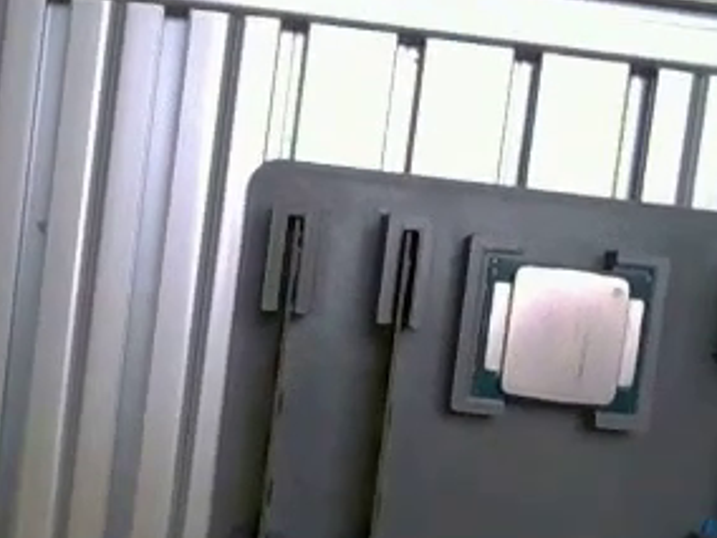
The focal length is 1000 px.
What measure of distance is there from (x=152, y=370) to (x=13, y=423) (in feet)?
0.170

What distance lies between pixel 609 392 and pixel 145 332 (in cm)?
15.6

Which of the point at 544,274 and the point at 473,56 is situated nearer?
the point at 544,274

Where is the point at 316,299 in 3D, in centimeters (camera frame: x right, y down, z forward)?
(-1.4, 1.0, 33.4)

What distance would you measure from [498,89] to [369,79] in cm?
4.4

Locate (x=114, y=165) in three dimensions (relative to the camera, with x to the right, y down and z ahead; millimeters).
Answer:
(-83, -35, 336)

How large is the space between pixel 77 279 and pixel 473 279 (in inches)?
5.24

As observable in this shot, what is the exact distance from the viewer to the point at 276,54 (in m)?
0.344

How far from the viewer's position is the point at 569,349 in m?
0.325

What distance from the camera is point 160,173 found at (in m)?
0.340

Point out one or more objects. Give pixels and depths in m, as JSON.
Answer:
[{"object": "square silver processor chip", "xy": [561, 339], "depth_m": 0.325}, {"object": "ram", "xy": [278, 433], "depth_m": 0.330}, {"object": "grey plastic holder block", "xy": [440, 536], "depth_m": 0.333}]

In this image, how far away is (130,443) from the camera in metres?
0.334

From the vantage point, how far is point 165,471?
0.334 meters

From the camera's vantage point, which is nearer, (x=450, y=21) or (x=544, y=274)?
(x=544, y=274)

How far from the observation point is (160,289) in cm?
33.6

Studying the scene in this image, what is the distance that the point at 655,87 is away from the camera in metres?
0.352

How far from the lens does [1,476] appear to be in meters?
0.330
